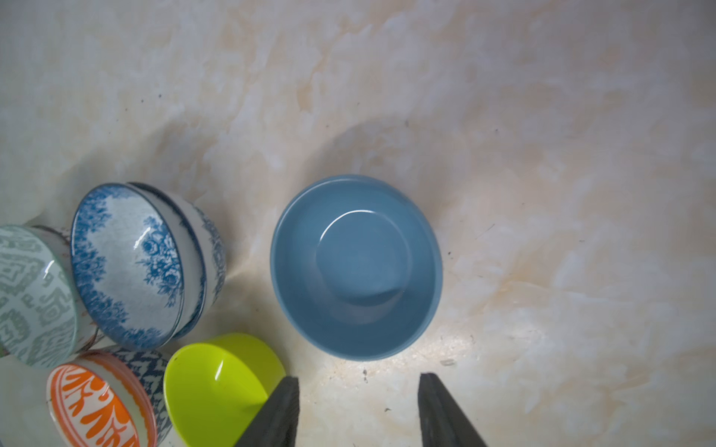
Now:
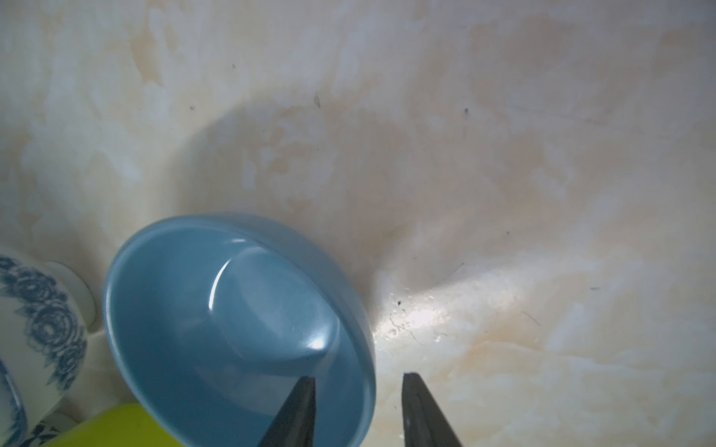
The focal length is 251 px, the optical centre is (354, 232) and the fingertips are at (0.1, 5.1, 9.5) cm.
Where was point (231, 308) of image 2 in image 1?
[331, 256]
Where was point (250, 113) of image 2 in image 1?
[363, 129]
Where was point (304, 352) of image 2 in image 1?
[380, 290]
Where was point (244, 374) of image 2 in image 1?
[336, 303]
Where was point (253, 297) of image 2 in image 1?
[349, 246]
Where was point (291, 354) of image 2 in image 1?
[370, 291]
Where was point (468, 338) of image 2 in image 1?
[497, 279]
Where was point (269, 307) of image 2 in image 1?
[358, 255]
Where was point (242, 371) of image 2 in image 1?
[335, 301]
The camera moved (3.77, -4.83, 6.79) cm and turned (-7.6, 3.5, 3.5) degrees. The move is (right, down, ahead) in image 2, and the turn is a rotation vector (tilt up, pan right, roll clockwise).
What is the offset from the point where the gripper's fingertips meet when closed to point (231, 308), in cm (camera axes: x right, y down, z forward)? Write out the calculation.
In image 1: (331, 256)
Lens distortion: small
With the camera's turn undone = (331, 256) rotated by (7.6, -3.5, -3.5) degrees = (316, 225)
Disparity in x = 316 − 231 = 85 px
Pixels from centre = 316 − 354 = -38 px
Depth = (focal length × move right − pixels from centre × move ahead) / disparity = (251 × 3.77 − (-38) × 6.79) / 85 = (946.27 − (-258.02)) / 85 = 1204.29 / 85 = 14.2 cm
Right of the camera ≈ -6.9 cm
Down from the camera ≈ 3.9 cm
Offset = (right, down, depth) − fingertips = (-6.9, 3.9, 14.2) − (0.1, 5.1, 9.5) = (-7.0, -1.2, 4.7) cm
Between the fingers? no
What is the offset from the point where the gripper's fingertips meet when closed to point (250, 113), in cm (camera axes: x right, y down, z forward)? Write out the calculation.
In image 1: (363, 129)
Lens distortion: small
With the camera's turn undone = (363, 129) rotated by (7.6, -3.5, -3.5) degrees = (340, 88)
Disparity in x = 340 − 250 = 90 px
Pixels from centre = 340 − 354 = -14 px
Depth = (focal length × move right − pixels from centre × move ahead) / disparity = (251 × 3.77 − (-14) × 6.79) / 90 = (946.27 − (-95.06)) / 90 = 1041.33 / 90 = 11.6 cm
Right of the camera ≈ -4.9 cm
Down from the camera ≈ -5.2 cm
Offset = (right, down, depth) − fingertips = (-4.9, -5.2, 11.6) − (0.1, 5.1, 9.5) = (-5.0, -10.3, 2.1) cm
Between the fingers? no
